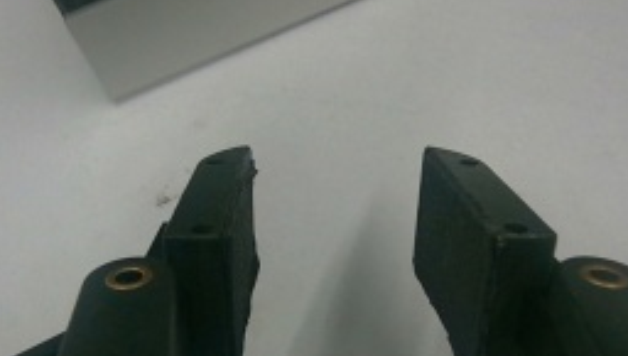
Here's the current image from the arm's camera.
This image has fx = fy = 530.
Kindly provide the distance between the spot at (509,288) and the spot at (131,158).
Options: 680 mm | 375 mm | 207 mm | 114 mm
114 mm
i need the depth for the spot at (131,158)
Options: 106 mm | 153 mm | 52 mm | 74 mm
153 mm
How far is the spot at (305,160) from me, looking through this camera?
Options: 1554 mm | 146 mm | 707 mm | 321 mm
146 mm
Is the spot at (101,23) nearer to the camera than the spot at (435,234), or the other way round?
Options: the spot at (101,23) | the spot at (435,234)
the spot at (435,234)
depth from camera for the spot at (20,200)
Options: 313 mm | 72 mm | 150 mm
150 mm
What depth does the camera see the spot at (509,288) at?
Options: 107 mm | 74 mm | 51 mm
74 mm
